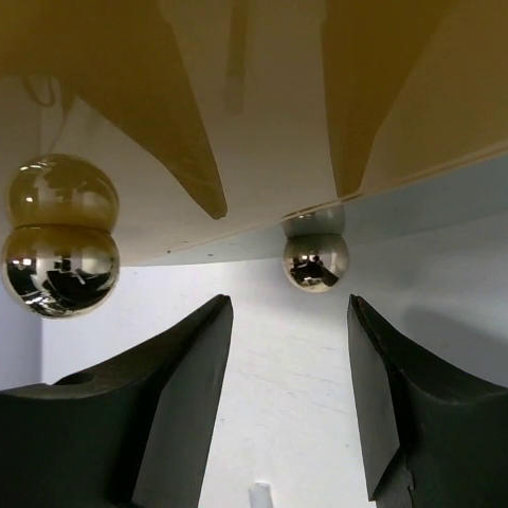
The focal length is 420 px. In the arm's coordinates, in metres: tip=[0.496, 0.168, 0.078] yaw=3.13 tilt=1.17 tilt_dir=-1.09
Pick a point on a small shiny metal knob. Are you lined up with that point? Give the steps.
Small shiny metal knob: at (316, 260)
Where the gripper would land if lowered straight down: (289, 306)
Error right in the picture ≈ 0.011 m
Error up in the picture ≈ 0.016 m
Picture right, in the arm's axes = (cos(yaw), sin(yaw)) = (cos(3.13), sin(3.13)) = (-1.000, 0.012)
Picture up, in the arm's axes = (-sin(yaw), cos(yaw)) = (-0.012, -1.000)
Move = error right × picture right + error up × picture up = 0.011 × (-1.000, 0.012) + 0.016 × (-0.012, -1.000) = (-0.011, -0.016) m
New position = tip + move = (0.496, 0.168) + (-0.011, -0.016) = (0.485, 0.152) m
Distance to move = √((-0.011)² + (-0.016)²) = 0.019 m
Lined up (within 0.02 m)? 0.019 < 0.02, so yes
